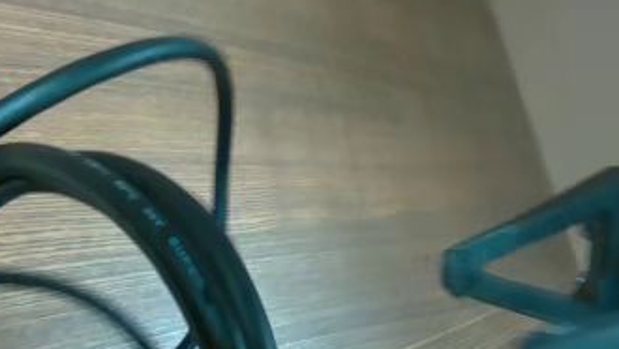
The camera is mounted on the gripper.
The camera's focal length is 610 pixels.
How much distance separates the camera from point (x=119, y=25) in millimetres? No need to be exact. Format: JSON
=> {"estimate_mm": 414}
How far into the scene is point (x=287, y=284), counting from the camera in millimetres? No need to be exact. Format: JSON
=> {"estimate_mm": 445}
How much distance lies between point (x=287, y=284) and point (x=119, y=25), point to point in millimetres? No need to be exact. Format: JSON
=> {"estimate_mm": 216}
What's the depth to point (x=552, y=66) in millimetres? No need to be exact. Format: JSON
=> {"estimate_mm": 907}
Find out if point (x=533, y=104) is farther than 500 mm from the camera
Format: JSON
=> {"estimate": true}
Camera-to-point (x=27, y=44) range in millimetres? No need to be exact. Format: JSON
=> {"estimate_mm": 356}
